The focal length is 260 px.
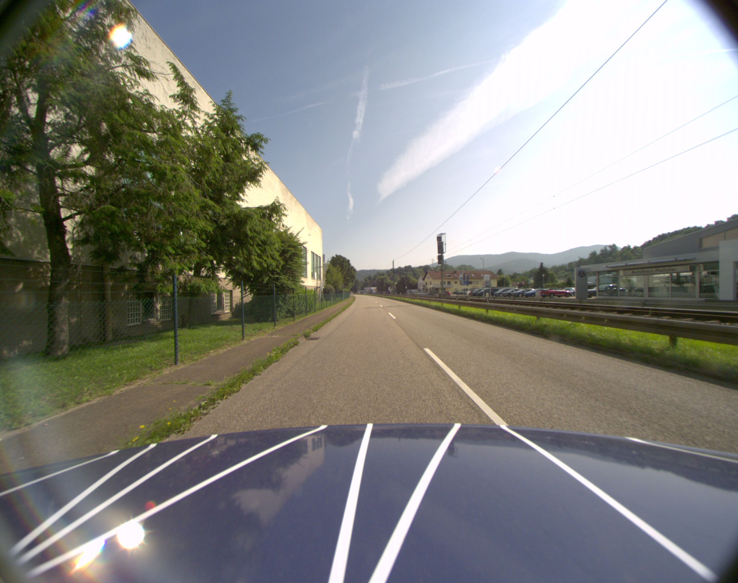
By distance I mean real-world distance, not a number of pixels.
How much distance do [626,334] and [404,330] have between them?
257 inches

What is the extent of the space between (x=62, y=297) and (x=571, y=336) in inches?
498

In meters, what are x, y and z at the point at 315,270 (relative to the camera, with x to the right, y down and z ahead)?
(-8.24, -3.59, 39.16)

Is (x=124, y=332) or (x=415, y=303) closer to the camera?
(x=124, y=332)

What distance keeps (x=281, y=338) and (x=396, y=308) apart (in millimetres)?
14671

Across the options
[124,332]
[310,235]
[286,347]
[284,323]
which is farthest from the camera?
[310,235]

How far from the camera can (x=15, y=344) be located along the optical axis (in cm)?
636

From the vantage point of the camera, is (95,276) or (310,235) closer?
(95,276)

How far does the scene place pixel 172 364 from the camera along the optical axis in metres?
5.72

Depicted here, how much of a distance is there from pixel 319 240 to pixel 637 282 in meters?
39.7

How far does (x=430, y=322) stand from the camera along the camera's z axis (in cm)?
1290

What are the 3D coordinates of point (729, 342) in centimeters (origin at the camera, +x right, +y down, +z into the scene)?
(579, 78, 418)

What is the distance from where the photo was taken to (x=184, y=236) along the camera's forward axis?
573 cm

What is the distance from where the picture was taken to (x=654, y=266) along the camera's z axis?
24.6 meters

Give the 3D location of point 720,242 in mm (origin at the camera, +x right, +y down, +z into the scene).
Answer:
(26332, -3891, 19481)

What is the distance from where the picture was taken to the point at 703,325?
25.2ft

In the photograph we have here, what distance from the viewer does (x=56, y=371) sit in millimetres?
5284

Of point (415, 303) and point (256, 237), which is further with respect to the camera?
point (415, 303)

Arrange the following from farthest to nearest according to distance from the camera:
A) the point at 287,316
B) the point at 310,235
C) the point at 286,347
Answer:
the point at 310,235 → the point at 287,316 → the point at 286,347

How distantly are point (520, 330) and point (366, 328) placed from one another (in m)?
6.08

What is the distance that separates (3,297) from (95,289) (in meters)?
2.09

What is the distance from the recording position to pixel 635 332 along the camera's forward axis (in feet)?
18.5

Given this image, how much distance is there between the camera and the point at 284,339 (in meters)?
9.21
